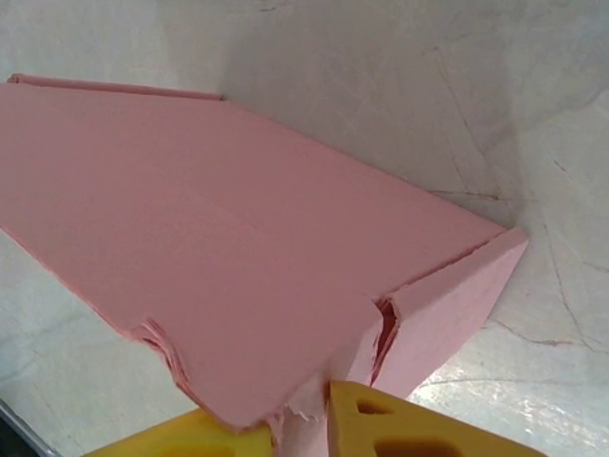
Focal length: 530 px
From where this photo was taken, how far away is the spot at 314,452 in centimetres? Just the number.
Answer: 10.0
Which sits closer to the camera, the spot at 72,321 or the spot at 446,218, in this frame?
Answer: spot at 446,218
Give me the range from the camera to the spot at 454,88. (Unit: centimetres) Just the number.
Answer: 18.8
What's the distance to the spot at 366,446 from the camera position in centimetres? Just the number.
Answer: 6.8
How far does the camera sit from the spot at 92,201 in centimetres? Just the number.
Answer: 11.7
